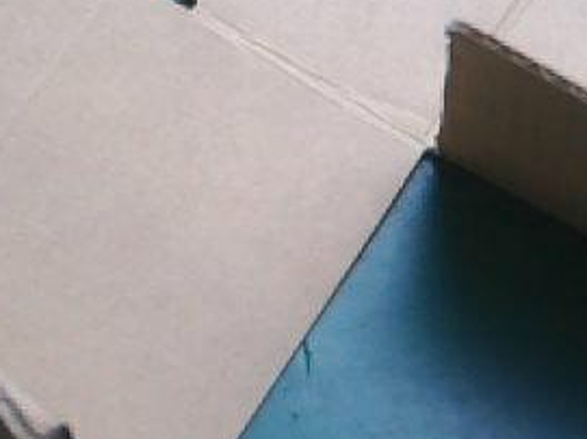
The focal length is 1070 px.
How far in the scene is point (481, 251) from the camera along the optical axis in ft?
0.74

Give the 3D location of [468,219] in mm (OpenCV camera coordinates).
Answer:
(37, 0, 227)

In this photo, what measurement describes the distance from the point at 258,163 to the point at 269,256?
2.1 cm

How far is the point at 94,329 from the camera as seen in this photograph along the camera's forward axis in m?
0.21

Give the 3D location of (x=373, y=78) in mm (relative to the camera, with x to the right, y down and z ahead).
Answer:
(18, -31, 237)

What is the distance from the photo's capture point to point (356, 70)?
238 mm

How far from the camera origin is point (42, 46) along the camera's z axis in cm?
23.7

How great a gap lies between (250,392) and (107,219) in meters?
0.05

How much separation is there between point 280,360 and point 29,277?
0.174 feet

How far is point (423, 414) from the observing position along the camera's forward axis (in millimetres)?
211

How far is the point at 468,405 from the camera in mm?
212

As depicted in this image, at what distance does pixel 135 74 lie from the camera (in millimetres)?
236

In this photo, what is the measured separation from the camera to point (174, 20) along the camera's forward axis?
0.790 ft

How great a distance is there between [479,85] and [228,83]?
0.199ft

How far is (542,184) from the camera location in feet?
0.72

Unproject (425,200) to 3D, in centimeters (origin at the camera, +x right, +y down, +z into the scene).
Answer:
(2.8, -0.4, 22.8)

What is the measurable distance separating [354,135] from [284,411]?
0.06m

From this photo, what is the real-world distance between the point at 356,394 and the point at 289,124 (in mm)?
61
